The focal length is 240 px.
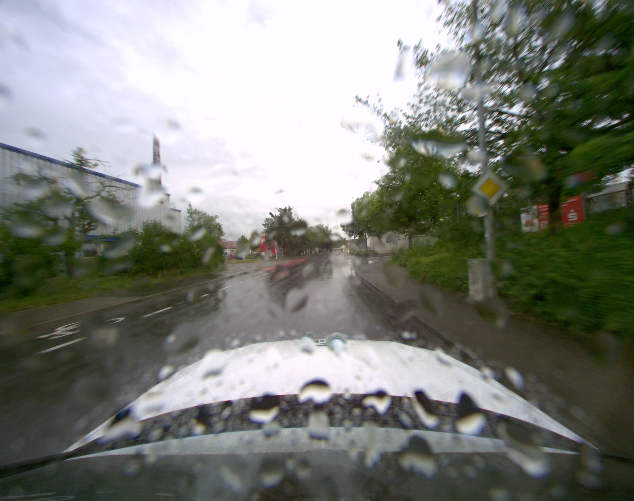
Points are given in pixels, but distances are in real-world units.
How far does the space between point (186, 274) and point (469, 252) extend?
14.5 m

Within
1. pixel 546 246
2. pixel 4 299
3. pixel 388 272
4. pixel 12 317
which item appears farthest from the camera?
pixel 388 272

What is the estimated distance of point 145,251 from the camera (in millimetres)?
11664

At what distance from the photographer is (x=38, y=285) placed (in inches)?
323

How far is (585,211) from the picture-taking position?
8.54 metres

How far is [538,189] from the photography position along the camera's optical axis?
5.01 metres

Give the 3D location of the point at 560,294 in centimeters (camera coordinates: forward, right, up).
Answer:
(397, 400, -76)

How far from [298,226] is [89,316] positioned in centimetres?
3987

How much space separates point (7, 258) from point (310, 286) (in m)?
9.63

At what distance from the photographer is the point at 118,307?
6.81m

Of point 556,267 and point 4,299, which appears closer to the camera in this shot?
point 556,267

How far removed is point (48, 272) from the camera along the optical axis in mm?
7471

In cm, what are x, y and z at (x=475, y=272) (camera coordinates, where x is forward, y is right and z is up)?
(574, 371, -56)

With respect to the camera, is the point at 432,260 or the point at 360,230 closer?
the point at 432,260

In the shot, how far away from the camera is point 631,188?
714cm

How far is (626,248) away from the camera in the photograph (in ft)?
12.3

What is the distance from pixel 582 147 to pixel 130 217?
61.9 feet

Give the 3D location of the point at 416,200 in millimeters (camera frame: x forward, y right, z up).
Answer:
(14552, 5860, 2911)

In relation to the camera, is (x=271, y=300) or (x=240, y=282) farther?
(x=240, y=282)

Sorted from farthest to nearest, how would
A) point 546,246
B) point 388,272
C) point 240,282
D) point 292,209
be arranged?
point 292,209
point 388,272
point 240,282
point 546,246

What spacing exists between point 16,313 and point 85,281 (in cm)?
320

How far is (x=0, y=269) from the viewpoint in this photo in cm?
687

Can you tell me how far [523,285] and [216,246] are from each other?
1671 cm
